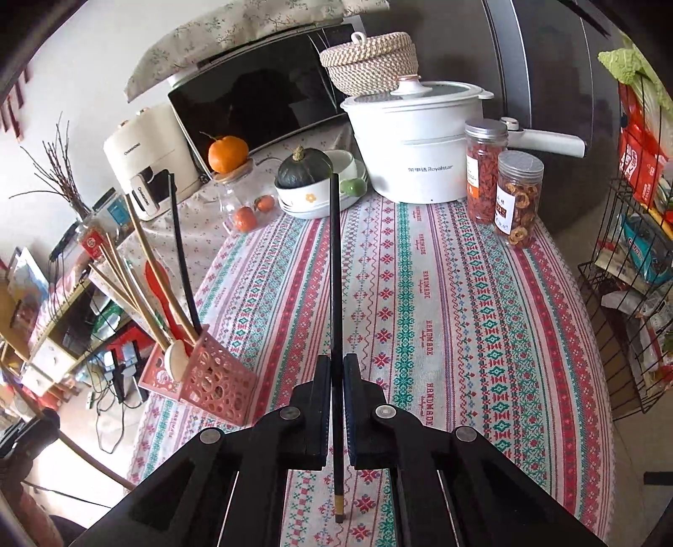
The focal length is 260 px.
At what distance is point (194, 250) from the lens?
645 millimetres

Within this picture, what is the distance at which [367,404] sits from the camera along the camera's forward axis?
0.09 metres

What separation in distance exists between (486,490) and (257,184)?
1.702ft

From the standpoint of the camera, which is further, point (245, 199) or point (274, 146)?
point (274, 146)

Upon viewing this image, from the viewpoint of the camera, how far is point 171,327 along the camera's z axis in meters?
0.22

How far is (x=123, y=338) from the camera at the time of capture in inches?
28.68

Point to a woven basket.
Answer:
(369, 61)

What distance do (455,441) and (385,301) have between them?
0.23 m

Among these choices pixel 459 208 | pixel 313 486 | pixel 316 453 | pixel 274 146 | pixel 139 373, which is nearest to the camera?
pixel 316 453

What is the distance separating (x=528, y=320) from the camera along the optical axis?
0.714 feet

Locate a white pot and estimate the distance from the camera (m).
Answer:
(412,160), 0.312 m

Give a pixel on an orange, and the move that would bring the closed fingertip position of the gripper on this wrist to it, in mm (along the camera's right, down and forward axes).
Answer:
[227, 154], offset (-202, -294, 260)

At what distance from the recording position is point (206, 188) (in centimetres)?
55.6

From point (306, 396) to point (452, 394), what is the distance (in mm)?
168

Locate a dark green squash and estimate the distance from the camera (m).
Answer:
[305,168], 0.387 m

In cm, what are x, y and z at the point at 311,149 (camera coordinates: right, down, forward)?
(-4.7, -25.8, 40.3)

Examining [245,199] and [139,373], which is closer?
[245,199]

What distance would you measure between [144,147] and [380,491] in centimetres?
77.0

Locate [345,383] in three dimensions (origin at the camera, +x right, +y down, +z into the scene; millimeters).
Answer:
(3, 35, 101)

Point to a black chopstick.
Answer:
(335, 269)

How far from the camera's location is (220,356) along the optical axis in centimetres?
22.8

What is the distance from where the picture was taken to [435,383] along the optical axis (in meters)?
0.22
